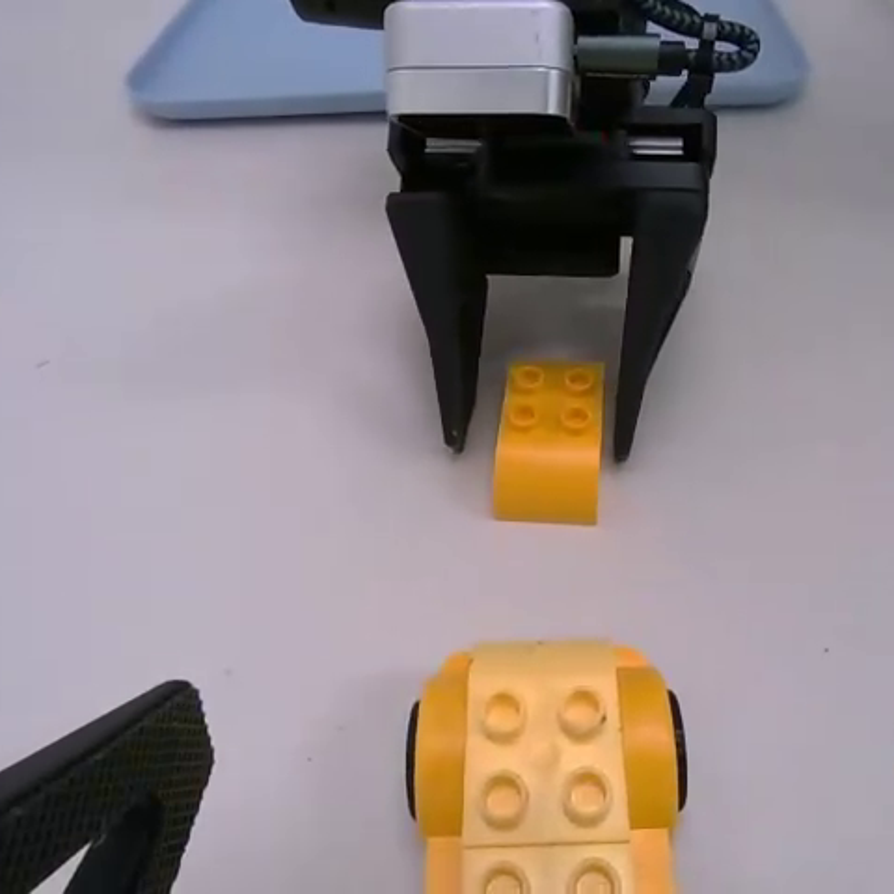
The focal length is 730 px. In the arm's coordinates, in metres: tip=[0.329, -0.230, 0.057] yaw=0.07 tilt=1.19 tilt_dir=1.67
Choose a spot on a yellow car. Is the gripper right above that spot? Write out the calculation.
Yellow car: pixel (544, 745)
Going straight down, the gripper lands at: (578, 828)
Error right in the image ≈ -0.006 m
Error up in the image ≈ 0.014 m
Image right, in the arm's axes = (cos(yaw), sin(yaw)) = (cos(0.07), sin(0.07)) = (0.998, 0.070)
Image up, in the arm's axes = (-sin(yaw), cos(yaw)) = (-0.070, 0.998)
Move = error right × image right + error up × image up = -0.006 × (0.998, 0.070) + 0.014 × (-0.070, 0.998) = (-0.007, 0.014) m
Goal = tip + move = (0.329, -0.230) + (-0.007, 0.014) = (0.322, -0.216) m
Length of the move = √((-0.007)² + 0.014²) = 0.016 m
Lined up (within 0.02 m)? 0.016 < 0.02, so yes
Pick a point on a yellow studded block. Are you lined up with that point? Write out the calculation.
Yellow studded block: pixel (552, 414)
Going straight down, the gripper lands at: (578, 828)
Error right in the image ≈ -0.005 m
Error up in the image ≈ 0.120 m
Image right, in the arm's axes = (cos(yaw), sin(yaw)) = (cos(0.07), sin(0.07)) = (0.998, 0.070)
Image up, in the arm's axes = (-sin(yaw), cos(yaw)) = (-0.070, 0.998)
Move = error right × image right + error up × image up = -0.005 × (0.998, 0.070) + 0.120 × (-0.070, 0.998) = (-0.013, 0.119) m
Goal = tip + move = (0.329, -0.230) + (-0.013, 0.119) = (0.316, -0.111) m
Length of the move = √((-0.013)² + 0.119²) = 0.120 m
Lined up (within 0.02 m)? 0.120 ≥ 0.02, so no
